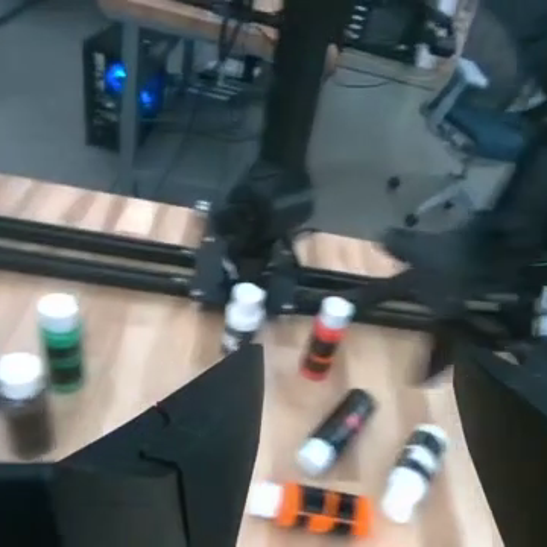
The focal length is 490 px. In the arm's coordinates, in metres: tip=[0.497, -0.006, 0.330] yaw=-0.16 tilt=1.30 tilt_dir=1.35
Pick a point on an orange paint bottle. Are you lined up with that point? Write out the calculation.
Orange paint bottle: at (313, 509)
Spot straight below the gripper: below the picture
Offset right in the picture: about 0.047 m
Offset up in the picture: about 0.136 m
Picture right, in the arm's axes = (cos(yaw), sin(yaw)) = (cos(-0.16), sin(-0.16)) = (0.987, -0.159)
Picture up, in the arm's axes = (-sin(yaw), cos(yaw)) = (0.159, 0.987)
Move = offset right * picture right + offset up * picture up = 0.047 * (0.987, -0.159) + 0.136 * (0.159, 0.987) = (0.068, 0.127) m
New position = tip + move = (0.497, -0.006) + (0.068, 0.127) = (0.565, 0.121) m
Distance to move = sqrt(0.068^2 + 0.127^2) = 0.144 m
Lined up (within 0.02 m)? 0.144 >= 0.02, so no
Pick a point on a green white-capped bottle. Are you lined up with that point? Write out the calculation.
Green white-capped bottle: at (60, 321)
Spot straight below the gripper: below the picture
Offset right in the picture: about -0.186 m
Offset up in the picture: about 0.229 m
Picture right, in the arm's axes = (cos(yaw), sin(yaw)) = (cos(-0.16), sin(-0.16)) = (0.987, -0.159)
Picture up, in the arm's axes = (-sin(yaw), cos(yaw)) = (0.159, 0.987)
Move = offset right * picture right + offset up * picture up = -0.186 * (0.987, -0.159) + 0.229 * (0.159, 0.987) = (-0.147, 0.256) m
New position = tip + move = (0.497, -0.006) + (-0.147, 0.256) = (0.350, 0.250) m
Distance to move = sqrt((-0.147)^2 + 0.256^2) = 0.295 m
Lined up (within 0.02 m)? 0.295 >= 0.02, so no
